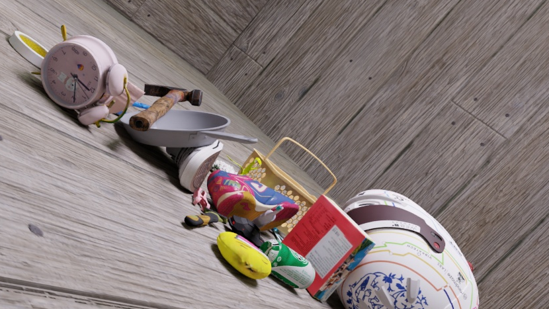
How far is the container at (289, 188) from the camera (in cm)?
128.5
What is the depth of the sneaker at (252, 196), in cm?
115.5
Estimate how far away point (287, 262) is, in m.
0.978
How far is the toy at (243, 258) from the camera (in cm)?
89.5
